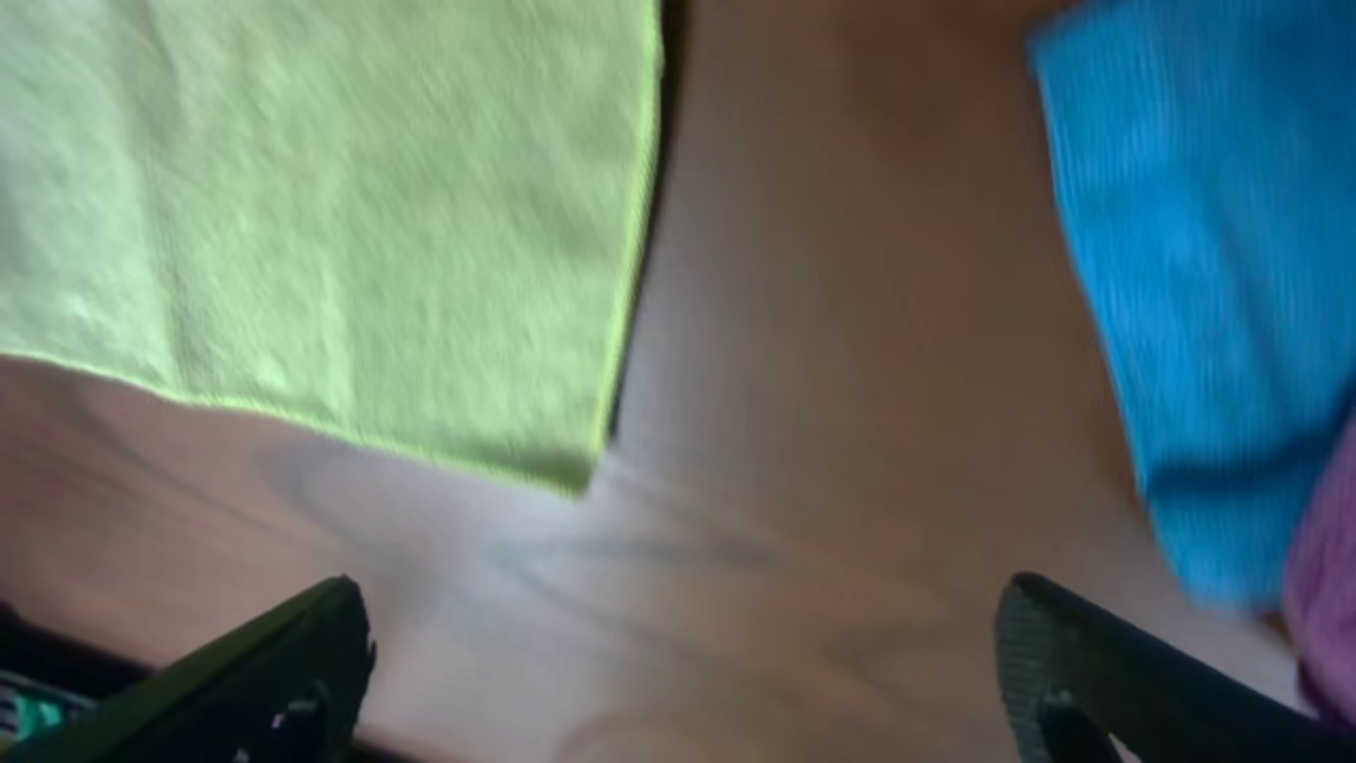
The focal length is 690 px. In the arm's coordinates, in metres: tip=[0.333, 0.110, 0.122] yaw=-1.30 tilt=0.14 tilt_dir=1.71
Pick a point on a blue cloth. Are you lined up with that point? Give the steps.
Blue cloth: pixel (1198, 87)
Spot straight below the gripper: (732, 321)
Error right in the image: about 0.110 m
Error up in the image: about 0.069 m
Image right, in the arm's axes = (cos(yaw), sin(yaw)) = (cos(-1.30), sin(-1.30)) = (0.267, -0.964)
Image up, in the arm's axes = (-sin(yaw), cos(yaw)) = (0.964, 0.267)
Move = error right * image right + error up * image up = 0.110 * (0.267, -0.964) + 0.069 * (0.964, 0.267) = (0.096, -0.088) m
Target = tip + move = (0.333, 0.110) + (0.096, -0.088) = (0.429, 0.022) m
Distance to move = sqrt(0.096^2 + (-0.088)^2) = 0.130 m
Lined up (within 0.02 m)? 0.130 >= 0.02, so no
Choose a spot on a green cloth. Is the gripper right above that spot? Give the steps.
Green cloth: pixel (327, 181)
Spot straight below the gripper: (732, 321)
Error right in the image: about -0.129 m
Error up in the image: about 0.040 m
Image right, in the arm's axes = (cos(yaw), sin(yaw)) = (cos(-1.30), sin(-1.30)) = (0.267, -0.964)
Image up, in the arm's axes = (-sin(yaw), cos(yaw)) = (0.964, 0.267)
Move = error right * image right + error up * image up = -0.129 * (0.267, -0.964) + 0.040 * (0.964, 0.267) = (0.004, 0.135) m
Target = tip + move = (0.333, 0.110) + (0.004, 0.135) = (0.337, 0.245) m
Distance to move = sqrt(0.004^2 + 0.135^2) = 0.135 m
Lined up (within 0.02 m)? 0.135 >= 0.02, so no
